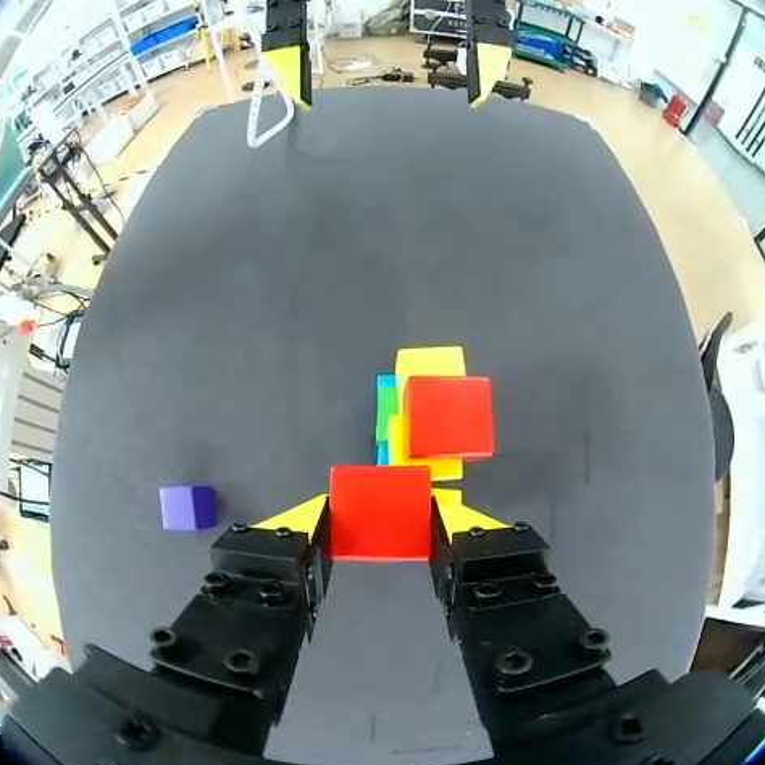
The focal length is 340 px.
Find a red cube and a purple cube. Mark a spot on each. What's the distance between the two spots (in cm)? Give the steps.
Red cube: at (449, 410), depth ≈ 11.9 cm
Purple cube: at (186, 507), depth ≈ 18.1 cm
Gap across the image ≈ 17.1 cm
Depth gap = 18.1 − 11.9 = 6.2 cm
Straight-line distance = √(gap across the image² + depth gap²) = √(17.1² + 6.2²) = 18.2 cm
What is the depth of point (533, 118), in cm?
37.9
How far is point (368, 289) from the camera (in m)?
0.269
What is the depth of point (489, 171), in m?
0.324
